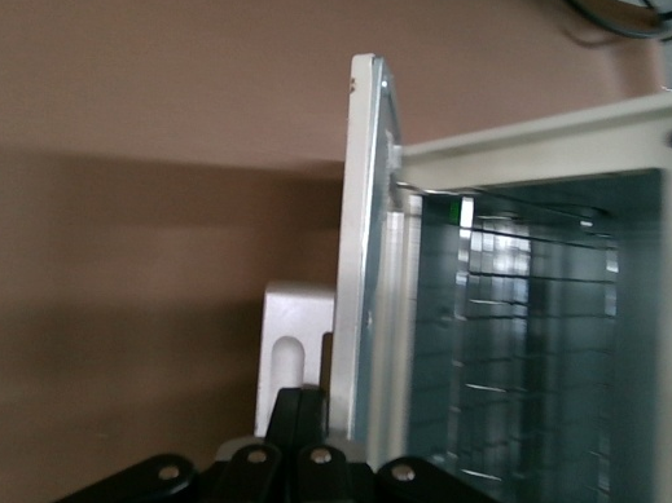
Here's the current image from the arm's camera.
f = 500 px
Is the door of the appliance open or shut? The door is open.
Could you estimate how far the spot at [236, 224] is from the camera? 28.7 cm
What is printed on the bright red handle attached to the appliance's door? The handle is white rather than red, and no printing is visible on it.
is the camera less than 26 cm away from the door @ [368, 248]
Return a boolean. true
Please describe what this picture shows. The picture shows a black gripper in front of a white-framed, oven-like appliance with wire racks inside, its door swung open against a brown background.
